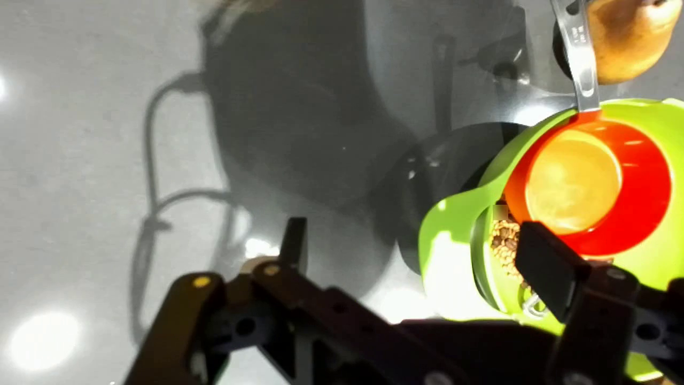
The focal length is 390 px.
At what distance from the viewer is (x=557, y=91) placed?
0.33 meters

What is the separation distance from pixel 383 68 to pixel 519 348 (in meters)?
0.27

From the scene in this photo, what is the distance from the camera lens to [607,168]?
0.28 metres

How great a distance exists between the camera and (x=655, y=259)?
1.077ft

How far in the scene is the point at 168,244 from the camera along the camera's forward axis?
1.028 ft

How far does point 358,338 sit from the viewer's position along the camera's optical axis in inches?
3.20

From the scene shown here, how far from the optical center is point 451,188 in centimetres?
32.9

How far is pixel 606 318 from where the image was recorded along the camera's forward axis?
89 millimetres

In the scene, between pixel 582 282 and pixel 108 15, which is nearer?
pixel 582 282

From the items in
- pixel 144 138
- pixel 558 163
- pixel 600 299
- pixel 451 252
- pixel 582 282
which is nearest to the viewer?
pixel 600 299

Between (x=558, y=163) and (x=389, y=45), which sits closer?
(x=558, y=163)

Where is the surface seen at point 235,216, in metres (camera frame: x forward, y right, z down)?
(0.316, -0.086, 0.019)

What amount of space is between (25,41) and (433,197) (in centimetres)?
33.6

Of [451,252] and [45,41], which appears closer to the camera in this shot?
[451,252]

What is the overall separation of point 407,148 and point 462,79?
0.07 meters

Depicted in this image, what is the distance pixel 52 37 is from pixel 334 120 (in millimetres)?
220

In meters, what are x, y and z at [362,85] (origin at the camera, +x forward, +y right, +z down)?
(0.316, 0.016, -0.087)

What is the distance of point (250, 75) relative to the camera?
12.13 inches

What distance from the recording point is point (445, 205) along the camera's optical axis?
0.798 feet

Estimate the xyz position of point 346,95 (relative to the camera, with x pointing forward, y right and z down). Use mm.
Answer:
(316, 3, -79)

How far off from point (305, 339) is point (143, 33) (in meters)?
0.30

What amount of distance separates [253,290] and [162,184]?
23.2cm

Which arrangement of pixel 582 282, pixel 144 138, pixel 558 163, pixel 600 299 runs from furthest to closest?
1. pixel 144 138
2. pixel 558 163
3. pixel 582 282
4. pixel 600 299
